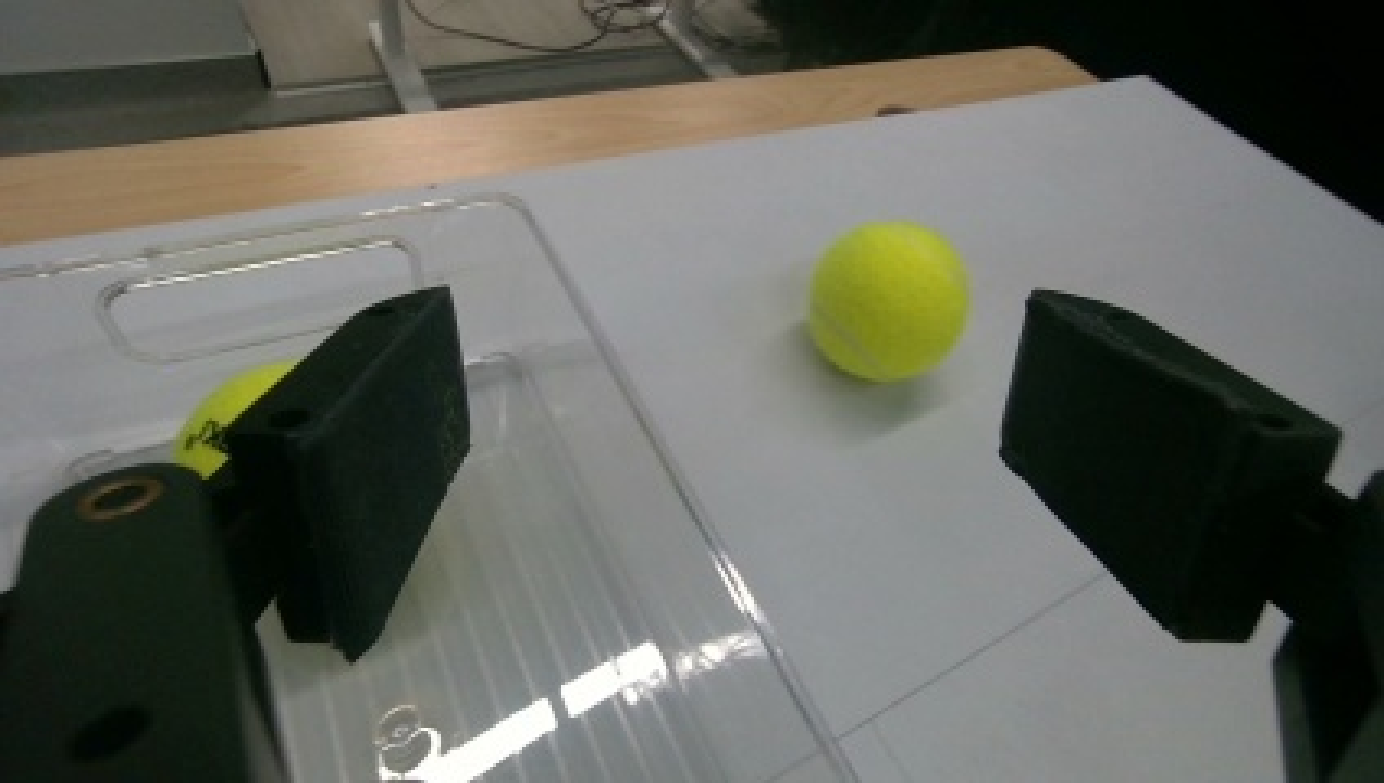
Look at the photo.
If a photographer sorted just the round tennis ball at pixel (892,282) and the yellow-green tennis ball at pixel (200,448) into near and far layers, would the yellow-green tennis ball at pixel (200,448) go in the background or the foreground? -> the foreground
To put the yellow-green tennis ball at pixel (200,448) at the image centre by sliding the object itself, should it move left or right? -> right
In a horizontally flipped, selfie-style version of this photo, is the yellow-green tennis ball at pixel (200,448) on the left or right? -> right
